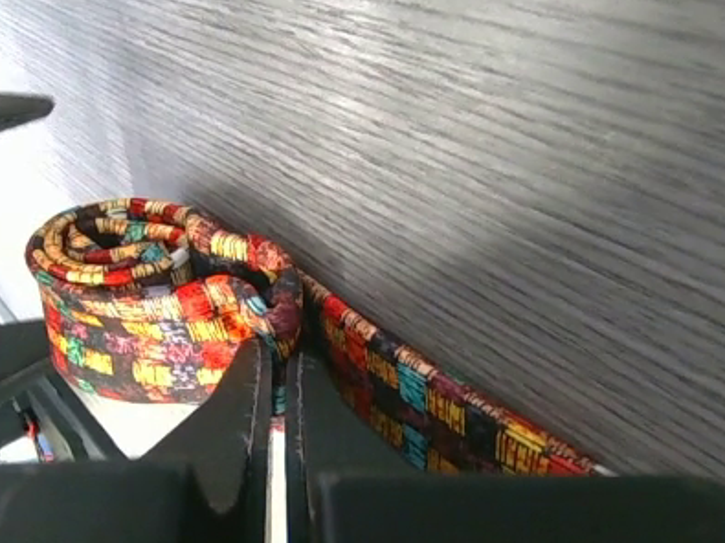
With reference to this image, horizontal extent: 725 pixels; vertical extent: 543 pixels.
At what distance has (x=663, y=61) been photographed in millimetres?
75

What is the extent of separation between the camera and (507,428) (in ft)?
0.372

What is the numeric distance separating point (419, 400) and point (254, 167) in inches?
2.18

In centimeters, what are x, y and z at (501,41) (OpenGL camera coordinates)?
(1.6, 2.8, -8.7)

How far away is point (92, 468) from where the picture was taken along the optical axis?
0.039m

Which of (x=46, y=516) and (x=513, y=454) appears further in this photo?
(x=513, y=454)

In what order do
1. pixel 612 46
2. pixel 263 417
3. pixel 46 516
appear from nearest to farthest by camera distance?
pixel 46 516, pixel 612 46, pixel 263 417

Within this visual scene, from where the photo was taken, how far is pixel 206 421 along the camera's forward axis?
9.6 centimetres

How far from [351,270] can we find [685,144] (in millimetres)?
67

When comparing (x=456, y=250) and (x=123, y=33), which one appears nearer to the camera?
(x=456, y=250)

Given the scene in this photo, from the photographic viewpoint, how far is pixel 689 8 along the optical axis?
0.232ft

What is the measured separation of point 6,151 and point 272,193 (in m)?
0.194

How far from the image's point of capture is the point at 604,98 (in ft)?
0.266

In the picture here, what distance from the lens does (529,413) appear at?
0.112 metres

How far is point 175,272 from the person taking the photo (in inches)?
5.87

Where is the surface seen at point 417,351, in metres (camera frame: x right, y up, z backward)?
(0.009, -0.014, -0.126)

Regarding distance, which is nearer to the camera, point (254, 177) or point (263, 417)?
point (263, 417)

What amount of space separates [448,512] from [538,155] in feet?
0.207

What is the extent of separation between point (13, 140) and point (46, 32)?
0.088 metres

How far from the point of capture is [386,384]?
0.434 ft

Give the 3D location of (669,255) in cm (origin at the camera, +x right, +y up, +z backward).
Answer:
(3.4, 0.2, -8.3)

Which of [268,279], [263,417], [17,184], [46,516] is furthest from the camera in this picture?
[17,184]

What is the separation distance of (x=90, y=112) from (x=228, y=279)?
0.088 meters
